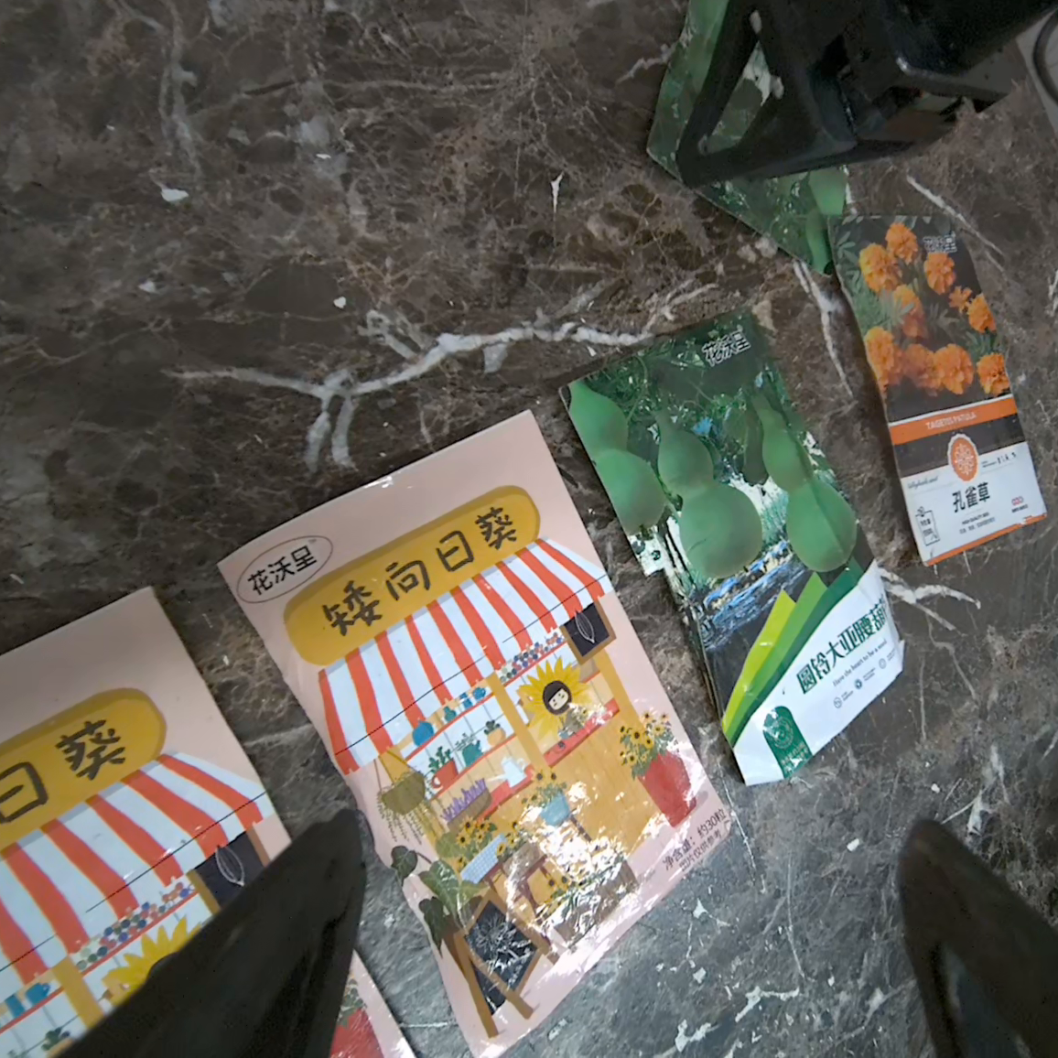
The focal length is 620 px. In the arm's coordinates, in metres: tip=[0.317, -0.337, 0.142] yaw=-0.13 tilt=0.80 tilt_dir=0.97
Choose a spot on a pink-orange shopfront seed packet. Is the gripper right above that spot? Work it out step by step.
Pink-orange shopfront seed packet: at (432, 606)
Going straight down, the gripper lands at: (463, 752)
Error right in the image ~ -0.013 m
Error up in the image ~ 0.045 m
Image right, in the arm's axes = (cos(yaw), sin(yaw)) = (cos(-0.13), sin(-0.13)) = (0.992, -0.130)
Image up, in the arm's axes = (-sin(yaw), cos(yaw)) = (0.130, 0.992)
Move = error right * image right + error up * image up = -0.013 * (0.992, -0.130) + 0.045 * (0.130, 0.992) = (-0.007, 0.046) m
Goal = tip + move = (0.317, -0.337) + (-0.007, 0.046) = (0.310, -0.291) m
Length of the move = sqrt((-0.007)**2 + 0.046**2) = 0.047 m
Lined up (within 0.02 m)? 0.047 >= 0.02, so no
